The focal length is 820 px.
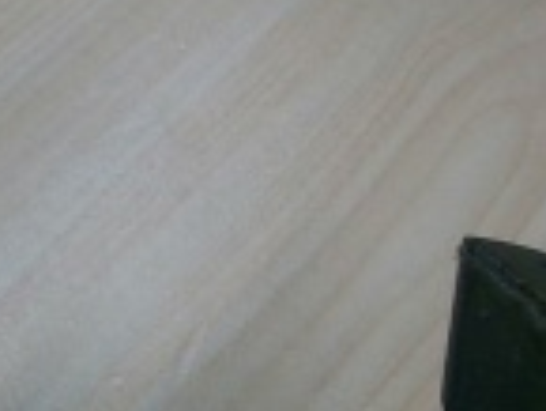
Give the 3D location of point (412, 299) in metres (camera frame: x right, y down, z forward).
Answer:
(0.023, 0.016, 0.145)

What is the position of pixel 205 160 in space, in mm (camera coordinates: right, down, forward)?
(-13, -8, 150)

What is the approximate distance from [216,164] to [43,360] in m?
0.048

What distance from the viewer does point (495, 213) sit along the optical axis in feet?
0.519

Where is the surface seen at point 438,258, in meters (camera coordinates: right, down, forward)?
(0.028, 0.009, 0.151)

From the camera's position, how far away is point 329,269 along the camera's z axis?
14.4 centimetres

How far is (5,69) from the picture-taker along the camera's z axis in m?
0.151

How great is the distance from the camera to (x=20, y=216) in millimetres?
136

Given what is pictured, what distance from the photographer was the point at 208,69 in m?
0.161

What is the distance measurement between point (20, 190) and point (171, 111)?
0.107 ft

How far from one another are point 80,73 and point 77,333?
53 millimetres

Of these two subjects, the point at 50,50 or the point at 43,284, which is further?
the point at 50,50

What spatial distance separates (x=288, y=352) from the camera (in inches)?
5.32

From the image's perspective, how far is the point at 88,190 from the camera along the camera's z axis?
142 millimetres

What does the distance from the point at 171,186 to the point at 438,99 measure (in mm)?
57

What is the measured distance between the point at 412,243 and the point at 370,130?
0.95 inches

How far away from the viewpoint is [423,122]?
165 millimetres

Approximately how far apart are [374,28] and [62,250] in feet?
0.265

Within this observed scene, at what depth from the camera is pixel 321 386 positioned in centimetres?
13.3
